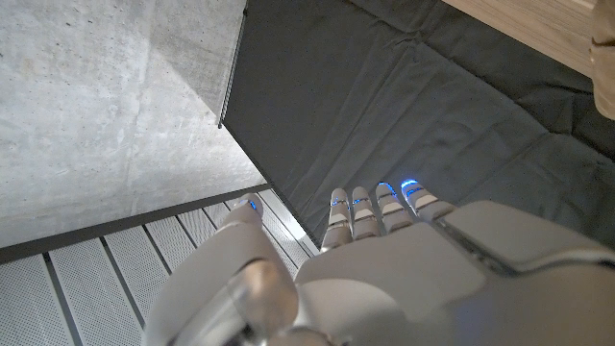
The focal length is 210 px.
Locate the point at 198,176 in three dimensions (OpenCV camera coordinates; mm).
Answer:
(-776, -46, 1501)

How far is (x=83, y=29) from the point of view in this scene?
0.678 m

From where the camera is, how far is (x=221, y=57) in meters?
1.068

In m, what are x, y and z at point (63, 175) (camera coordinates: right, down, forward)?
(-1.041, -0.032, 0.907)

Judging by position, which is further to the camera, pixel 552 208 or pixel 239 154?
pixel 239 154

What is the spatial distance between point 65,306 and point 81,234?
0.334m

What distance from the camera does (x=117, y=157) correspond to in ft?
3.346

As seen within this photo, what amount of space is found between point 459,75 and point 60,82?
4.121 feet

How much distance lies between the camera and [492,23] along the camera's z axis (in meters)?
0.449

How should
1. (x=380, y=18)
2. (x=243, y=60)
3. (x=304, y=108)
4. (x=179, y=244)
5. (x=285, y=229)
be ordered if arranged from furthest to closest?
(x=285, y=229), (x=179, y=244), (x=243, y=60), (x=304, y=108), (x=380, y=18)

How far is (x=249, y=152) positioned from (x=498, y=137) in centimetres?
103.3

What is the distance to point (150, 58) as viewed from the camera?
2.810 ft

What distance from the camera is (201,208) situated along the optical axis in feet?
5.357

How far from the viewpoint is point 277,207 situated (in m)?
2.149

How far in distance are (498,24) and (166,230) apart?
1.707 meters

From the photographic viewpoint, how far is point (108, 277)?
3.447ft

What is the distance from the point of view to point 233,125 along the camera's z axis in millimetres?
1230

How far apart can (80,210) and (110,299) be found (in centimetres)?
42.9

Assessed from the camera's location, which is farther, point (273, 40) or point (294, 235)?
point (294, 235)

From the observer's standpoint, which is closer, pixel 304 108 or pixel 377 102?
pixel 377 102

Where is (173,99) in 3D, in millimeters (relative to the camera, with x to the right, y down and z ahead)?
(-654, -374, 1031)

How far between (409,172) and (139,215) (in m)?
1.544

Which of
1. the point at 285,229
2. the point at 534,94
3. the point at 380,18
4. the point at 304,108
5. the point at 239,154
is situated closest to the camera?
the point at 534,94
